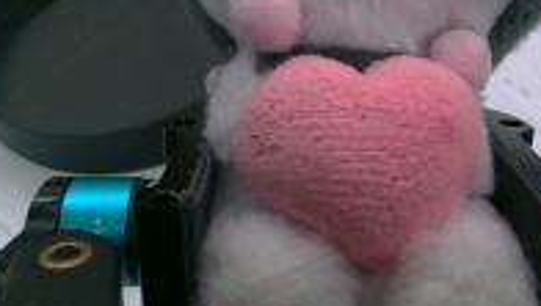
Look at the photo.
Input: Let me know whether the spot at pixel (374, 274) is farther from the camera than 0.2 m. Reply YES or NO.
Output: NO
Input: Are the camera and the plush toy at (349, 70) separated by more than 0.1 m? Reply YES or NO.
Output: NO
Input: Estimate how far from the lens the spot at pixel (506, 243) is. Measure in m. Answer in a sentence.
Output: The camera sees the spot at pixel (506, 243) at a depth of 0.077 m.
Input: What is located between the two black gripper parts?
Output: A white plush toy with a pink heart is between the two black gripper parts.
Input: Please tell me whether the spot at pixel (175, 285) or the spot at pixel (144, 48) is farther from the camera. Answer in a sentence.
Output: Of the pair the spot at pixel (175, 285) and the spot at pixel (144, 48), the one farther out is the spot at pixel (144, 48).
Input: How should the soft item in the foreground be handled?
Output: It should be held with gentle pressure so that its fabric and stuffing are not damaged.
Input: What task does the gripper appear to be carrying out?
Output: Grasping a soft toy.
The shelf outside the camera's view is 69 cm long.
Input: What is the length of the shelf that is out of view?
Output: The shelf is 69 cm long.
